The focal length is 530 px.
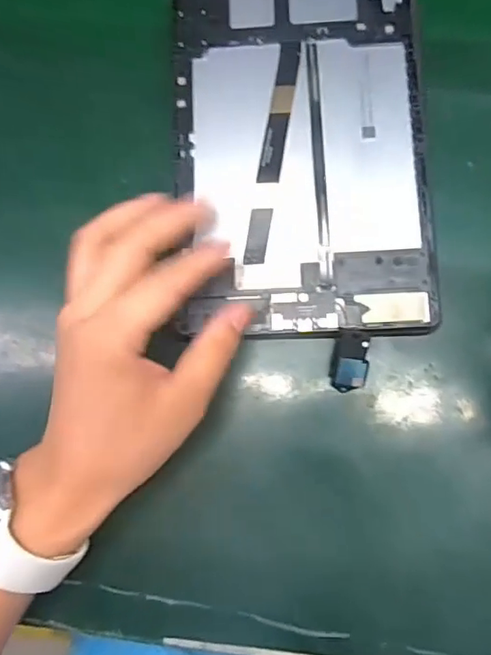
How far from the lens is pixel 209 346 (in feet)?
0.90

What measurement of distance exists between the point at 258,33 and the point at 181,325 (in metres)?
0.19

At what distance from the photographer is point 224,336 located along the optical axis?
278 mm

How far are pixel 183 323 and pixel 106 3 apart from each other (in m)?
0.28

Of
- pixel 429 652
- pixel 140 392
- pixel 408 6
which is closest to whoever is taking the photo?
pixel 140 392

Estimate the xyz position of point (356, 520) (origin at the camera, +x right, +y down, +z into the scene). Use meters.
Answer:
(0.064, 0.111, 0.306)

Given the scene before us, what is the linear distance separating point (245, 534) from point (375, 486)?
80 mm

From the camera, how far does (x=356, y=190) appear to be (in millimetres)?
311

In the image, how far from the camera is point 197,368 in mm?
271

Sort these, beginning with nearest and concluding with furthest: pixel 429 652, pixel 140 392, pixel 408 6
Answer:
pixel 140 392
pixel 429 652
pixel 408 6

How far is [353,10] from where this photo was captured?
0.32m

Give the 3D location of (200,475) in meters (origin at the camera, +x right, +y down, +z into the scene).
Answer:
(-0.026, 0.088, 0.319)

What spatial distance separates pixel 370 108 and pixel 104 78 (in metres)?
0.22

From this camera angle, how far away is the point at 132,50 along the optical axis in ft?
1.37

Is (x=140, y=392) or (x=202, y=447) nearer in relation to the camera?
(x=140, y=392)

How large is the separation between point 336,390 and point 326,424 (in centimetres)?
2.1

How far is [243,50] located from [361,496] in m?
0.28

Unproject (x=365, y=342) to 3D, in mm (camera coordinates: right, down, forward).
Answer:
(68, 9, 298)

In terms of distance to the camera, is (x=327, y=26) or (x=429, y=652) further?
(x=327, y=26)

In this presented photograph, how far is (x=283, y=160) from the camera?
12.41 inches

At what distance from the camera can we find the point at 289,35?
1.066ft

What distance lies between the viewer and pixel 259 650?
0.30m
